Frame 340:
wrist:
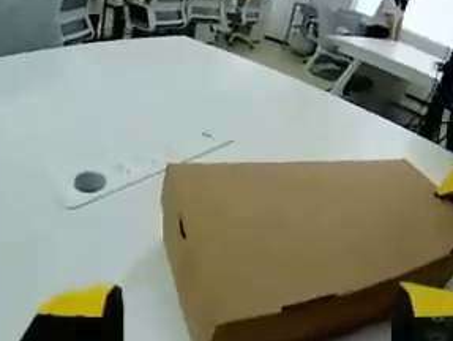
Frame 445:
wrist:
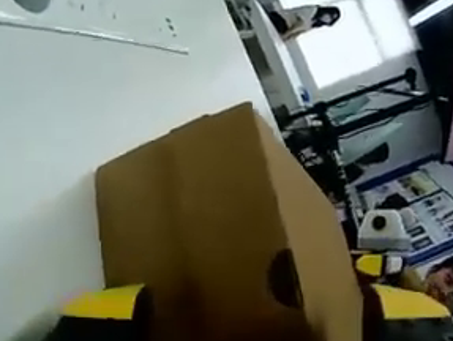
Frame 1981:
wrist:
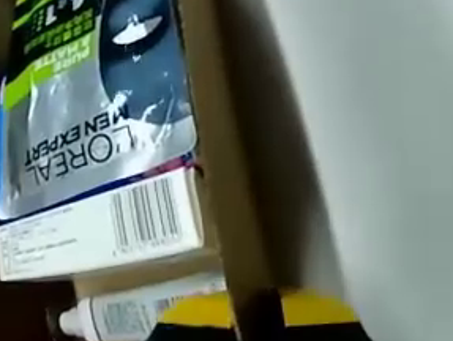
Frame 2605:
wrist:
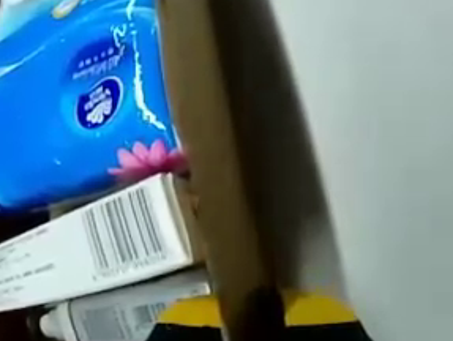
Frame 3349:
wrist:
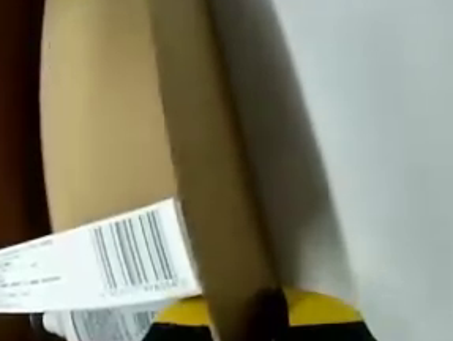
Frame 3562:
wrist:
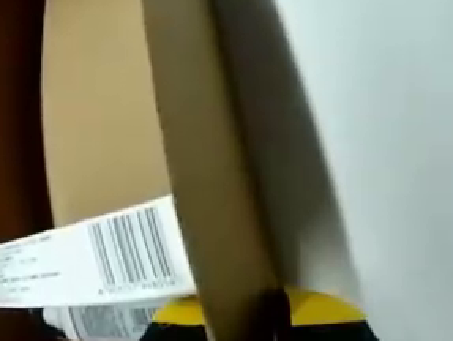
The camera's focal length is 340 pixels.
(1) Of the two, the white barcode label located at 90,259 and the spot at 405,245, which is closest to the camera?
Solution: white barcode label located at 90,259
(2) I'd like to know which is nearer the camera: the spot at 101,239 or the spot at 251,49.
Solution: spot at 101,239
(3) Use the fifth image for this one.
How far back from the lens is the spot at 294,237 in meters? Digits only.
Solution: 0.15
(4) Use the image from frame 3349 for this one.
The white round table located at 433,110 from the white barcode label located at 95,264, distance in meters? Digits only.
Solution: 0.16
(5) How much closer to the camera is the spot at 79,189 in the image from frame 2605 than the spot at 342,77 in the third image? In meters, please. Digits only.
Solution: 0.05
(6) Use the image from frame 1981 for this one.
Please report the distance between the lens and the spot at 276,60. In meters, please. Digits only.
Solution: 0.19
